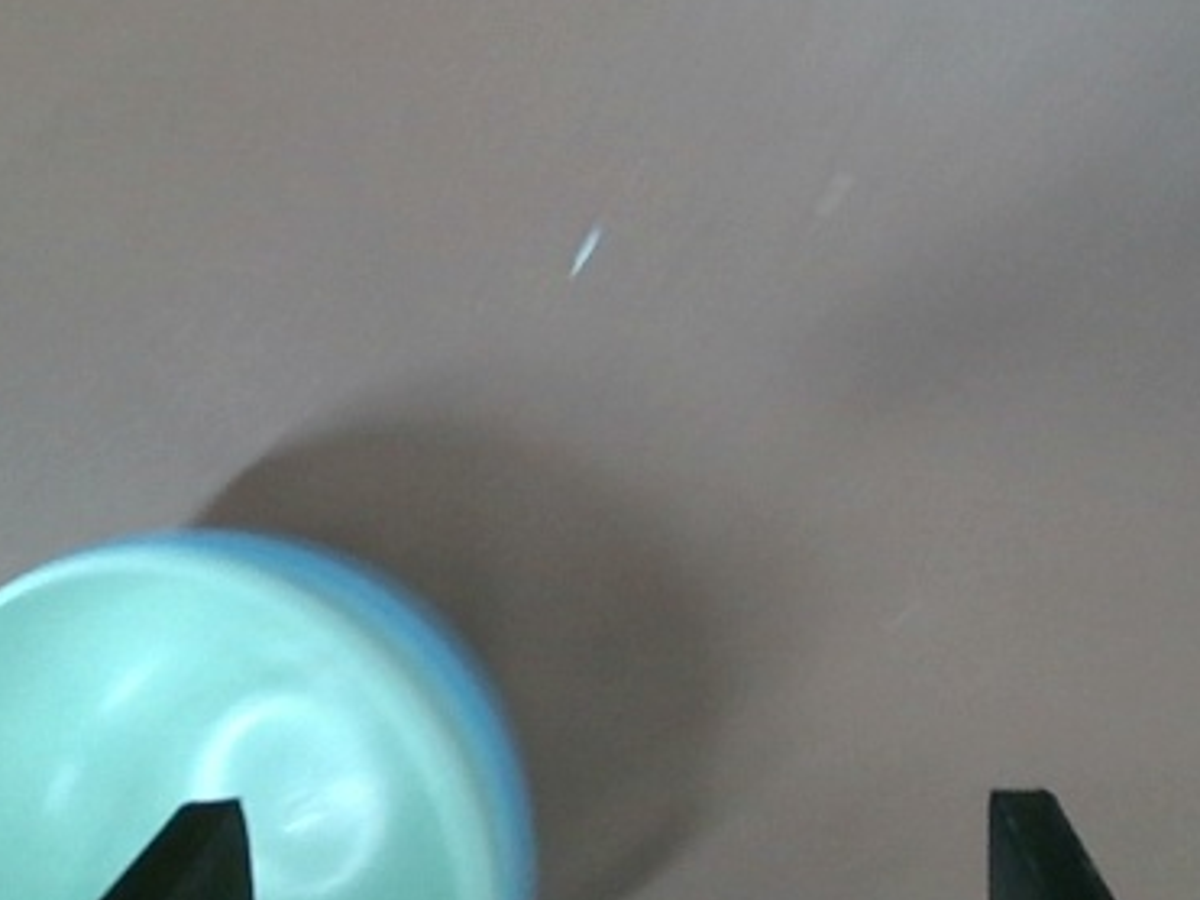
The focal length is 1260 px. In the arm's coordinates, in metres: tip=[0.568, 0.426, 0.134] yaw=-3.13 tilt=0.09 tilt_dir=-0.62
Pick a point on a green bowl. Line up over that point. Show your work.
Green bowl: pixel (153, 675)
Spot straight below the gripper: (691, 578)
Gap right in the picture ~ -0.111 m
Gap up in the picture ~ -0.012 m
Picture right, in the arm's axes = (cos(yaw), sin(yaw)) = (cos(-3.13), sin(-3.13)) = (-1.000, -0.012)
Picture up, in the arm's axes = (-sin(yaw), cos(yaw)) = (0.012, -1.000)
Move = gap right * picture right + gap up * picture up = -0.111 * (-1.000, -0.012) + (-0.012) * (0.012, -1.000) = (0.111, 0.013) m
Target = tip + move = (0.568, 0.426) + (0.111, 0.013) = (0.679, 0.439) m
Distance to move = sqrt(0.111**2 + 0.013**2) = 0.112 m
Lined up already (within 0.02 m)? 0.112 >= 0.02, so no
